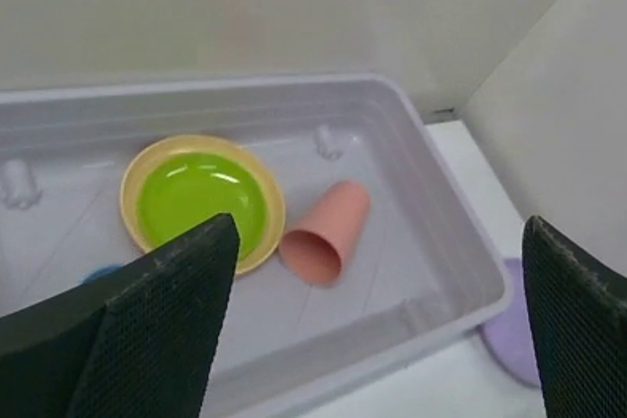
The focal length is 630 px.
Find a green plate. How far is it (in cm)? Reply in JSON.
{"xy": [194, 186], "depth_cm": 78.8}
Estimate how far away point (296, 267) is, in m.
0.793
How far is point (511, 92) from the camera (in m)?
1.099
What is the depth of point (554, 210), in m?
1.056
